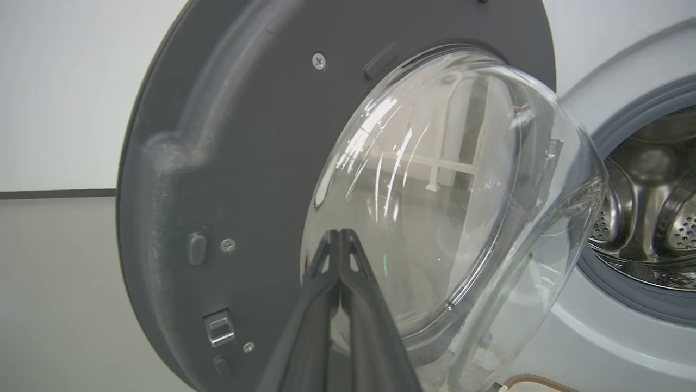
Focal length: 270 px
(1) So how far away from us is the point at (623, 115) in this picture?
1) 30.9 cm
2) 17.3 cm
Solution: 1
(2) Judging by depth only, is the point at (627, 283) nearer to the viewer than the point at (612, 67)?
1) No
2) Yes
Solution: 1
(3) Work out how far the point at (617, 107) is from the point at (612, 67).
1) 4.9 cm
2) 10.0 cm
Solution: 1
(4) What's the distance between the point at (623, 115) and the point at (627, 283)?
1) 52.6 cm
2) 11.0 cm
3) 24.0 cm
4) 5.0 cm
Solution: 3
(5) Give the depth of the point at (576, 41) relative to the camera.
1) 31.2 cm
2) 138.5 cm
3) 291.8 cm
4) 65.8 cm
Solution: 1
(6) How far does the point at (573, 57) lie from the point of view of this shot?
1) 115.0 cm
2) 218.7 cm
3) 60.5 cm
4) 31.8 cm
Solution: 4
